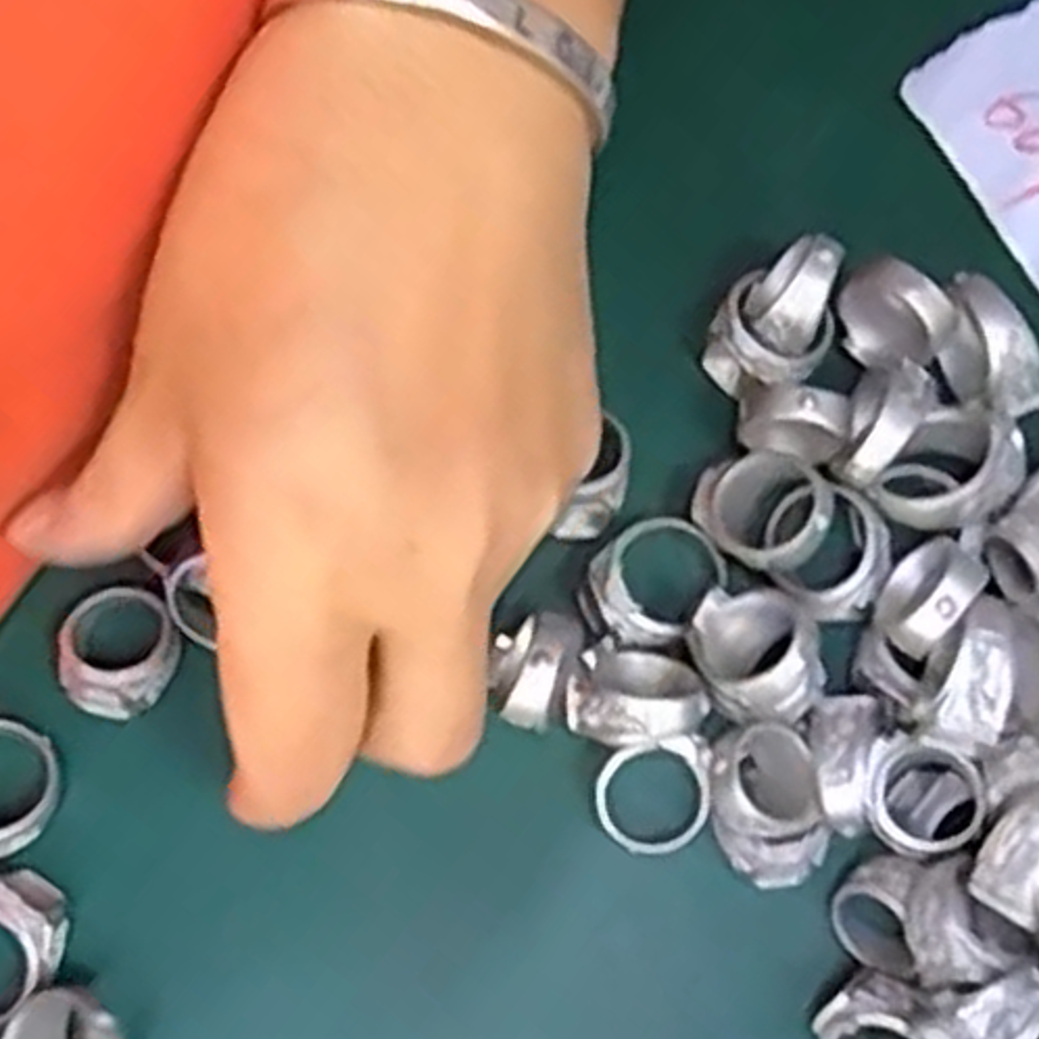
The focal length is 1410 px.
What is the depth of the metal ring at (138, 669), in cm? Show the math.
Opposite edges: (118, 584), (118, 721)
Actual size ≈ 2.8 cm
Size in the image = 721 − 584 = 137 px
Distance = focal length × actual size ÷ size in the image = 1410 × 2.8 ÷ 137 = 28.8 cm
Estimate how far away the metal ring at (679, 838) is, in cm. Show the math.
Opposite edges: (652, 740), (651, 856)
Actual size ≈ 2.3 cm
Size in the image = √((652 − 651)² + (856 − 740)²) = 116 px
Distance = focal length × actual size ÷ size in the image = 1410 × 2.3 ÷ 116 = 28.0 cm
